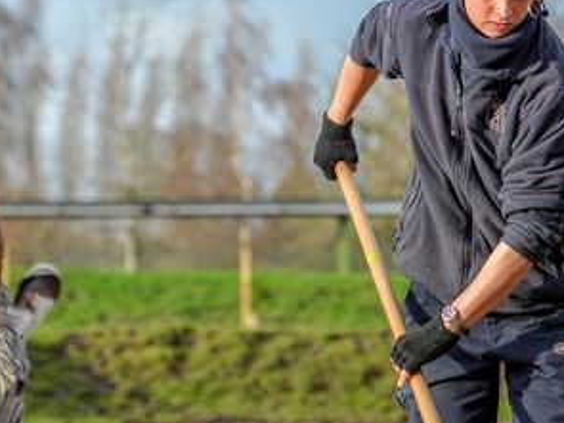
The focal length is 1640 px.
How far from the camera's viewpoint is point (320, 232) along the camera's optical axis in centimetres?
4122

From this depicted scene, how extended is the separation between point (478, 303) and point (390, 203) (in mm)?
29094

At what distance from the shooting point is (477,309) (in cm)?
454

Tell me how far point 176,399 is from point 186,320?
26.0ft

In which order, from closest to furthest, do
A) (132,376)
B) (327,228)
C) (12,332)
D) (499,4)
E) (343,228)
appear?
(499,4)
(12,332)
(132,376)
(343,228)
(327,228)

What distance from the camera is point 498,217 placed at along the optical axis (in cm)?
473

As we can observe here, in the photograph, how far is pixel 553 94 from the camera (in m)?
4.60

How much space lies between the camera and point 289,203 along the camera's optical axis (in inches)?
1338

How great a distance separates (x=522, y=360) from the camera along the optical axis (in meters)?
4.73

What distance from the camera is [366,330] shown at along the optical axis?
22.5m

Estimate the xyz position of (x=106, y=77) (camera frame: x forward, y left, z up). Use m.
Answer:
(52.20, 5.60, 4.26)

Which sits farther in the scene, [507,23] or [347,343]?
[347,343]

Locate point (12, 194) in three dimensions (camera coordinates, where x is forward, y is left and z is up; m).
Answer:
(49.59, 8.19, 0.53)

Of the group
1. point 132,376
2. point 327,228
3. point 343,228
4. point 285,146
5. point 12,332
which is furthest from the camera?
point 285,146

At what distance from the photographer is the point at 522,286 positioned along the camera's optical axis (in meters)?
4.72

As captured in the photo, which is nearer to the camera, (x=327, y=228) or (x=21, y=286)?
(x=21, y=286)

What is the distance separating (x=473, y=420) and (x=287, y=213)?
28721 millimetres

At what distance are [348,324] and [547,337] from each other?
22.5 m

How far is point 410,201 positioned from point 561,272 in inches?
22.9

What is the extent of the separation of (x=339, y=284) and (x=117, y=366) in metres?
9.41

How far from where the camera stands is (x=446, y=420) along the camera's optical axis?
15.9 ft

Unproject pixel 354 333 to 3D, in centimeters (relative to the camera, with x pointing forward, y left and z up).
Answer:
(2220, -98, -165)

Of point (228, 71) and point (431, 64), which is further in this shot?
point (228, 71)
